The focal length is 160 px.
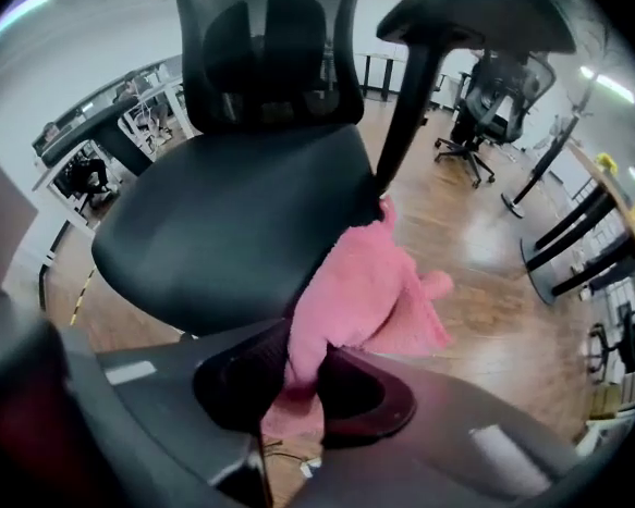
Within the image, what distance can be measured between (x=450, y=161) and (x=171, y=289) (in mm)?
1810

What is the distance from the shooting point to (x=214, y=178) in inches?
8.14

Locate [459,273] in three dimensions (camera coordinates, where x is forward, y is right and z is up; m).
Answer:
(0.652, 0.674, -0.101)

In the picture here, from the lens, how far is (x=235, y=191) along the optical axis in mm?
182

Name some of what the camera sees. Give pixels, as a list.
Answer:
- pink cloth (356, 289)

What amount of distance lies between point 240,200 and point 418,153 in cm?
154.9

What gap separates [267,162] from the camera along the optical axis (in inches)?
8.14

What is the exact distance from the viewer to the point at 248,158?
0.23 meters

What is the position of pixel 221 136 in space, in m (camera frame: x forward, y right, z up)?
(0.305, -0.232, 0.285)

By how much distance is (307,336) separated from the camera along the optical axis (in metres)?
0.09

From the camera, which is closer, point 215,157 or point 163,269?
point 163,269

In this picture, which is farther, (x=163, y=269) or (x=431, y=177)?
(x=431, y=177)

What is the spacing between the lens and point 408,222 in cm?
79.1

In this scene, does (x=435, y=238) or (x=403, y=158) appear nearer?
(x=403, y=158)

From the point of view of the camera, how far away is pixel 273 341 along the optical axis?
0.08 meters

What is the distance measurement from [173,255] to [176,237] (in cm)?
2.5

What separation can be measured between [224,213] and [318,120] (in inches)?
13.85

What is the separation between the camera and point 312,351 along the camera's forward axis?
0.305ft
